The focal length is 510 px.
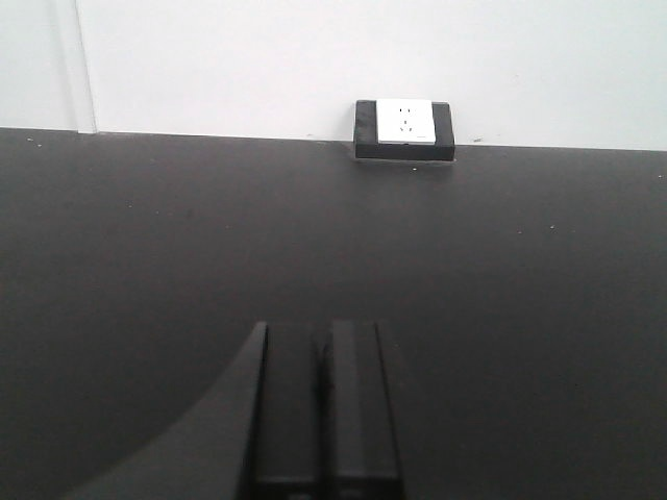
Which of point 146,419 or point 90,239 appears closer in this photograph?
point 146,419

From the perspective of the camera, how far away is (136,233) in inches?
21.00

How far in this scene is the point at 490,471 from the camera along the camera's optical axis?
292 millimetres

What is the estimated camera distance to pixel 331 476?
7.1 centimetres

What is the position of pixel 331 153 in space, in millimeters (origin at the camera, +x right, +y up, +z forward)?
(15, 111, 782)

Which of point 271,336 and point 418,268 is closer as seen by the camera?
point 271,336

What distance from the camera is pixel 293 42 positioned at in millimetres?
778

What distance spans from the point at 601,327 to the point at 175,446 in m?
0.42

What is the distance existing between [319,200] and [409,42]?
0.32 meters

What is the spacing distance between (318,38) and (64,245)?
1.551 feet

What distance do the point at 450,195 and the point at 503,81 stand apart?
10.31 inches

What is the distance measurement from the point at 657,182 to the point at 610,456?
21.20 inches

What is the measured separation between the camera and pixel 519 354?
1.258ft

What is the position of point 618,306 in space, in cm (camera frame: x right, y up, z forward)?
(25.3, -6.9, 44.3)

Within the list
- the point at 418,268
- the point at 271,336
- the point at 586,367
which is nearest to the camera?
the point at 271,336

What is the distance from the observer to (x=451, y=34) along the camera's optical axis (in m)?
0.77

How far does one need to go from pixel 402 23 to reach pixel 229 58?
265 millimetres

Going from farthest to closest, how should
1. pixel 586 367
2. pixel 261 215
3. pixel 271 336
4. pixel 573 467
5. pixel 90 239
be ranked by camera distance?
pixel 261 215
pixel 90 239
pixel 586 367
pixel 573 467
pixel 271 336

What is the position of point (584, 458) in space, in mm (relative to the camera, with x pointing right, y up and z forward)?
(153, -136, 302)

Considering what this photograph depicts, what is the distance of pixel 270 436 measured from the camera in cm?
7.7

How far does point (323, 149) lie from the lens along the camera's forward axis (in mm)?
801

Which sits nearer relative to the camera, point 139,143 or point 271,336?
point 271,336

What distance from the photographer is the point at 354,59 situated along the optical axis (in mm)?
789
